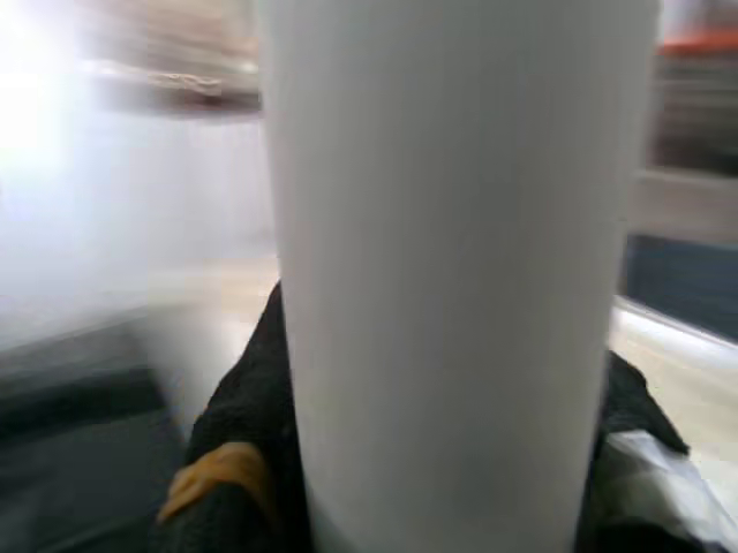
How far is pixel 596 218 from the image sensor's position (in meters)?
0.051

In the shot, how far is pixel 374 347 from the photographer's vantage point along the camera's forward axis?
0.056 metres

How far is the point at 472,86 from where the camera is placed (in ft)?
0.148

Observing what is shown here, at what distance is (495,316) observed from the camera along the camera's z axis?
0.052 meters

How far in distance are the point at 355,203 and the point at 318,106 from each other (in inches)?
0.44

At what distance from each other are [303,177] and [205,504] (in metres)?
0.042

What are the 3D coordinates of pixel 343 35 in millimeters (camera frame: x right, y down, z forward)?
(-3, -23, 46)

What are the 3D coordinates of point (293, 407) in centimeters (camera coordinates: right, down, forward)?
(-1.0, 1.9, 6.3)

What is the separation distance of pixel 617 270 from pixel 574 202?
0.045 feet

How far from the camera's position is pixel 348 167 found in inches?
1.98

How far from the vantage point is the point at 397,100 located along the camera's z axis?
0.152ft

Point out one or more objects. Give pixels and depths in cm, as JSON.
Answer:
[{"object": "leg", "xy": [443, 254], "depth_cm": 5.0}]

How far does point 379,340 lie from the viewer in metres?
0.055

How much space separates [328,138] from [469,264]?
2.1 centimetres

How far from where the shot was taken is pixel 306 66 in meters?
0.049
